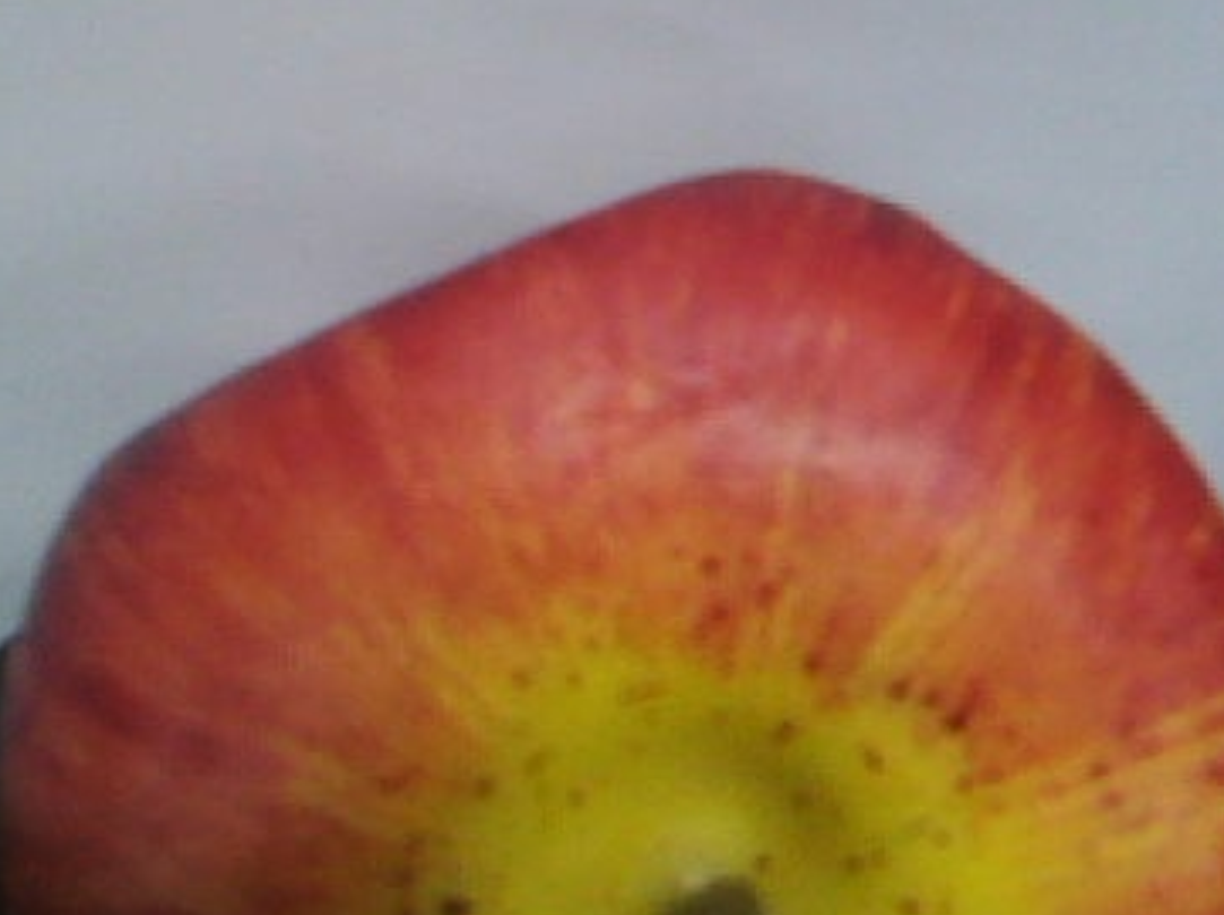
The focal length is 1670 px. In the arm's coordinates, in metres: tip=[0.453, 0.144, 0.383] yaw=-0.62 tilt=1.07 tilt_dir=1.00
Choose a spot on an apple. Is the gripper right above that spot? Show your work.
Apple: at (676, 665)
Spot straight below the gripper: (681, 660)
Offset right in the picture ≈ 0.002 m
Offset up in the picture ≈ -0.020 m
Picture right, in the arm's axes = (cos(yaw), sin(yaw)) = (cos(-0.62), sin(-0.62)) = (0.814, -0.581)
Picture up, in the arm's axes = (-sin(yaw), cos(yaw)) = (0.581, 0.814)
Move = offset right * picture right + offset up * picture up = 0.002 * (0.814, -0.581) + (-0.020) * (0.581, 0.814) = (-0.010, -0.017) m
Target = tip + move = (0.453, 0.144) + (-0.010, -0.017) = (0.443, 0.127) m
Length of the move = sqrt((-0.010)^2 + (-0.017)^2) = 0.01972 m
Lined up (within 0.02 m)? 0.01972 < 0.02, so yes
